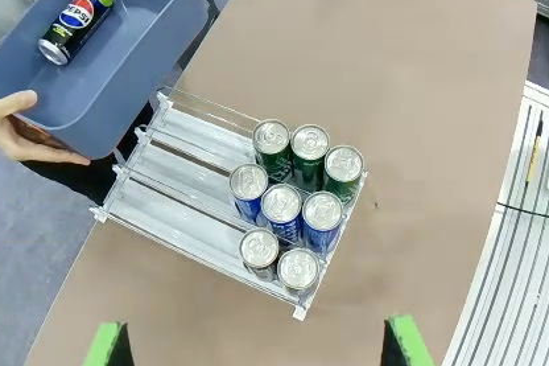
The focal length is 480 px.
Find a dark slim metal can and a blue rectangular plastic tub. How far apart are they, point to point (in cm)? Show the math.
Dark slim metal can: at (272, 138), depth ≈ 63.1 cm
Blue rectangular plastic tub: at (133, 57), depth ≈ 52.5 cm
Gap in the image plane ≈ 18.4 cm
Depth gap = 63.1 − 52.5 = 10.6 cm
Distance = √(gap in the image plane² + depth gap²) = √(18.4² + 10.6²) = 21.2 cm
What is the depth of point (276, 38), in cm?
85.9
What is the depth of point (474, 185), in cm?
72.5
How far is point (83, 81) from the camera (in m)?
0.604
